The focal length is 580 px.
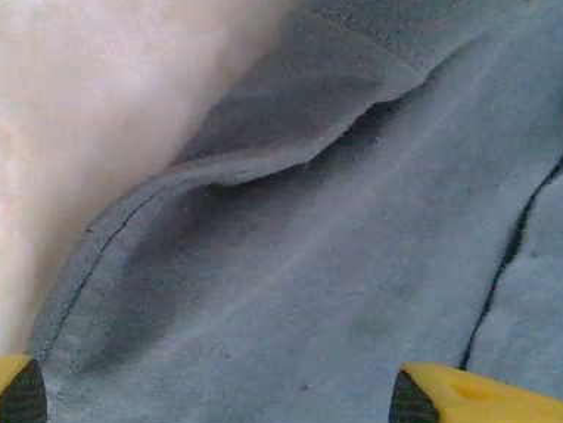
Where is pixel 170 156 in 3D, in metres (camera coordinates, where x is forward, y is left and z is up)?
(0.148, 0.029, 0.014)

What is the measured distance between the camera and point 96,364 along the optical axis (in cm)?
13.7

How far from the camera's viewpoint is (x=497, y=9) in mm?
143

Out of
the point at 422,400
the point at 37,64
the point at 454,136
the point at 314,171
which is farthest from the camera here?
the point at 454,136

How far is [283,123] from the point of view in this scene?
0.478 ft

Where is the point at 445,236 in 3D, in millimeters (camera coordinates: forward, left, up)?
(193, -52, -8)

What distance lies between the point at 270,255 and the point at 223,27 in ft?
0.20

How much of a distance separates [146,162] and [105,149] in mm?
11

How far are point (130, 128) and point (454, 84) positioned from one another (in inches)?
3.81

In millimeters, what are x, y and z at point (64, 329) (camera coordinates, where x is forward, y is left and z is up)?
(133, 51, -28)

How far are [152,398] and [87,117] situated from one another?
74 mm

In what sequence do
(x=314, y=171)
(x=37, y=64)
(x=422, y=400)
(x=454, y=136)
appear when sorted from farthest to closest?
(x=454, y=136) → (x=314, y=171) → (x=37, y=64) → (x=422, y=400)

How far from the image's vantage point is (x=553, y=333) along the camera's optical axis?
0.22m

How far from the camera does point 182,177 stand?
139mm

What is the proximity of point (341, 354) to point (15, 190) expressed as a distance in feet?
0.35

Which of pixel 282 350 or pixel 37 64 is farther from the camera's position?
pixel 282 350

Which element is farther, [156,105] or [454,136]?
[454,136]

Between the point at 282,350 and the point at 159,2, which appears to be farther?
the point at 282,350

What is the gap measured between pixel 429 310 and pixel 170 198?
97mm

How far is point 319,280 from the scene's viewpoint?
17.5 centimetres

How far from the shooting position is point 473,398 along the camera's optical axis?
3.22 inches

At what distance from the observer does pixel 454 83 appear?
17.6 cm

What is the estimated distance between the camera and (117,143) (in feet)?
0.47
